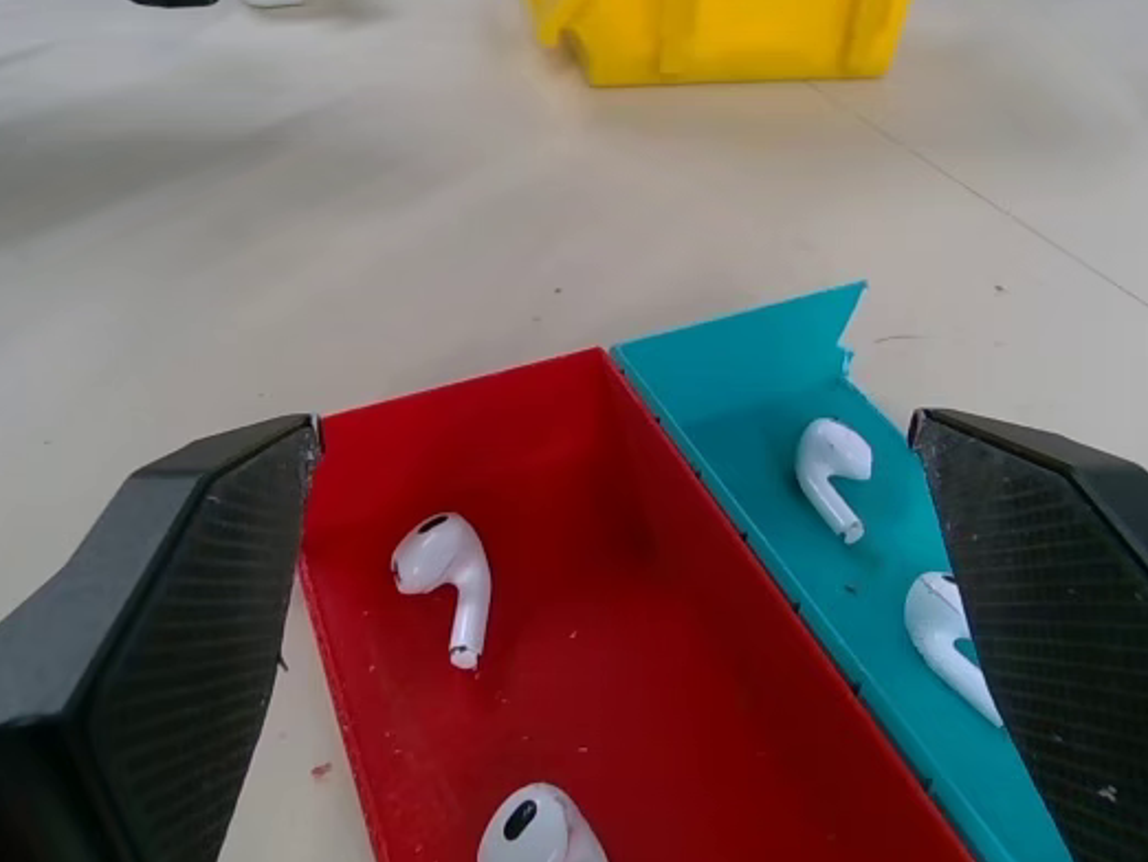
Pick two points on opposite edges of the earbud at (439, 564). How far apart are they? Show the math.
Real size ≈ 2.5 cm
Opposite edges: (415, 531), (485, 626)
Size in the image = √((485 − 415)² + (626 − 531)²) = 118 px
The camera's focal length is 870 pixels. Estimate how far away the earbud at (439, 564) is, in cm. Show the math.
Distance = focal length × real size ÷ size in the image = 870 × 2.5 ÷ 118 = 18.4 cm
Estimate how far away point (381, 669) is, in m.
0.177
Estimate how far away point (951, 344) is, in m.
0.264
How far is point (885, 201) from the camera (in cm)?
32.6
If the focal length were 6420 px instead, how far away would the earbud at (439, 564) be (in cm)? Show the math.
Distance = focal length × real size ÷ size in the image = 6420 × 2.5 ÷ 118 = 136.0 cm
